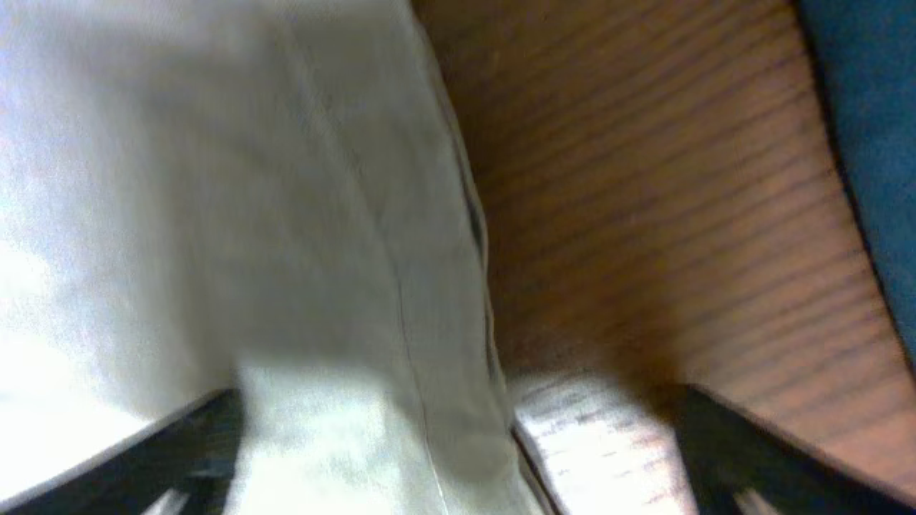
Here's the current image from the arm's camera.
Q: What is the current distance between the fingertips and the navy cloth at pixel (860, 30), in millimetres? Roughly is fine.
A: ~97 mm
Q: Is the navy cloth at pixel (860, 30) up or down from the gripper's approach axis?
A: up
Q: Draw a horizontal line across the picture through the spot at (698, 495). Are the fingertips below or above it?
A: above
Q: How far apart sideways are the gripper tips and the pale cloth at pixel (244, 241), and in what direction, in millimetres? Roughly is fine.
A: 41 mm to the left
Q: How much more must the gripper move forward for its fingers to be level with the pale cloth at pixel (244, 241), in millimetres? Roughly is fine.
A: ~11 mm
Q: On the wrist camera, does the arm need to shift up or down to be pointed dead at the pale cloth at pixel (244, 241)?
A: up
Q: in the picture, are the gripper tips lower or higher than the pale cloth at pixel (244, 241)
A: lower
